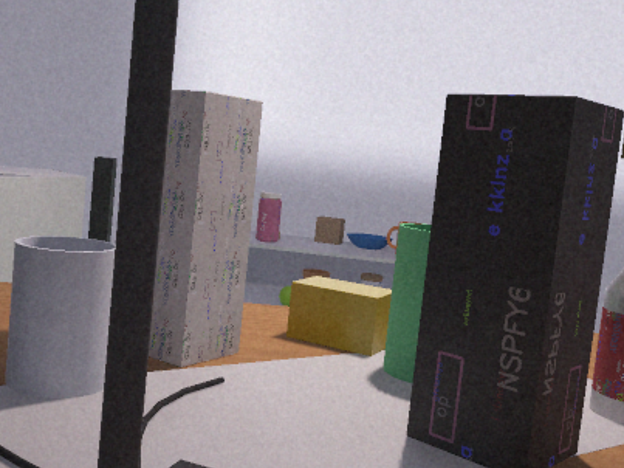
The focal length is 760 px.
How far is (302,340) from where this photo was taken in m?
0.668

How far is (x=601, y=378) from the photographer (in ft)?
1.823

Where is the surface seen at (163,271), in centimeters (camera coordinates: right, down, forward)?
(-11.0, 2.8, 55.3)

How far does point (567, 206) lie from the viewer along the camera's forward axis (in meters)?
0.408

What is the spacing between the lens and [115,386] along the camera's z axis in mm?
270

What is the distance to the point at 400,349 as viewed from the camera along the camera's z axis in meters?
0.584

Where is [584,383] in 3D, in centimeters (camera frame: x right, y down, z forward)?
(16.0, 8.8, 46.4)

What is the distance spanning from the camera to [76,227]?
150.9 centimetres

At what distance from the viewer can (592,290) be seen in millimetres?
452

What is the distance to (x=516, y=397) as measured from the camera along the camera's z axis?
42.0cm
